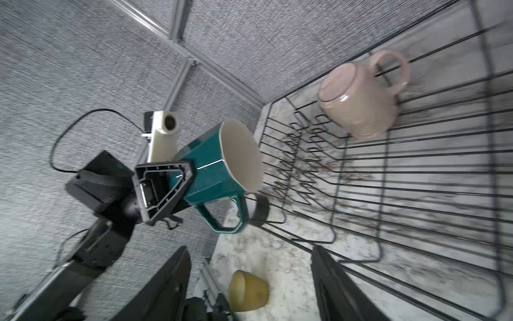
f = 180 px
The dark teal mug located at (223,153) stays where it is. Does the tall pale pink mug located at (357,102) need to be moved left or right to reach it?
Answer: left
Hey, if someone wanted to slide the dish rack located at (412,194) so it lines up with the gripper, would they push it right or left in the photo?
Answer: left
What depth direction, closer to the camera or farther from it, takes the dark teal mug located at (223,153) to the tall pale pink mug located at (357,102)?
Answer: farther
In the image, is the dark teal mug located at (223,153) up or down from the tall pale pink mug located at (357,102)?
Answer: down
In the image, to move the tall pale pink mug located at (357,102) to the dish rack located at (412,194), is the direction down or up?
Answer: down
